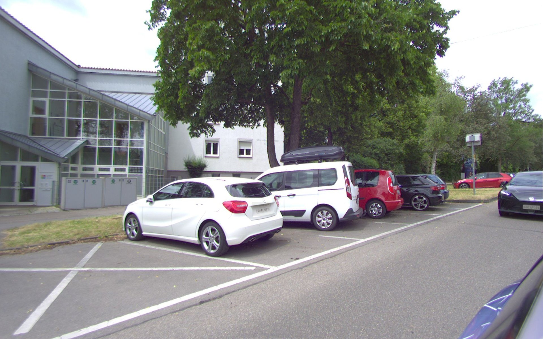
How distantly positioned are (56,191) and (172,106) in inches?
330

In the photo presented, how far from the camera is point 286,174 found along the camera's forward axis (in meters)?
7.91

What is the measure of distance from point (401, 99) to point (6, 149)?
3613cm

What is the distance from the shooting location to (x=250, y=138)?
2353cm

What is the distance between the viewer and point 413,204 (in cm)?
1115

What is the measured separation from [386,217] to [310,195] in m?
3.26

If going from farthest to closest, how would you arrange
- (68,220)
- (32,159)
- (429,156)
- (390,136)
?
(429,156) → (390,136) → (32,159) → (68,220)

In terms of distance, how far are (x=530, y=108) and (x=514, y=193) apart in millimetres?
42997

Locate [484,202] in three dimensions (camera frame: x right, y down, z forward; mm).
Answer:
(10209, 1625, 13256)

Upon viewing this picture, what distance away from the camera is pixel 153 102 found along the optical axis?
11.6 m

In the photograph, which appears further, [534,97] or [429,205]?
[534,97]

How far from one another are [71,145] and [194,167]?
7954 mm

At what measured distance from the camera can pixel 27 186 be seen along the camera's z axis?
14.1m

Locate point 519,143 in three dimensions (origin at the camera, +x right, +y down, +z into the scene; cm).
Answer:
(3739, -333, 4162)

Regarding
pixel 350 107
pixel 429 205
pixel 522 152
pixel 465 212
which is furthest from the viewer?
pixel 522 152

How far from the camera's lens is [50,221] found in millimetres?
7782

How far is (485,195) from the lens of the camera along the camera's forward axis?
14.1 meters

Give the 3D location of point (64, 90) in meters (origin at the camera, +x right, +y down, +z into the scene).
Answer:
(-11.88, -4.28, 16.43)

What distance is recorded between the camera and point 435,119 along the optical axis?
17913 mm

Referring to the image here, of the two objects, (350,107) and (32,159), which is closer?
(350,107)

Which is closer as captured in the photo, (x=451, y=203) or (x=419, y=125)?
(x=451, y=203)

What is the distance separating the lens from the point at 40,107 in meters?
17.1

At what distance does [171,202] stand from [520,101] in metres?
53.7
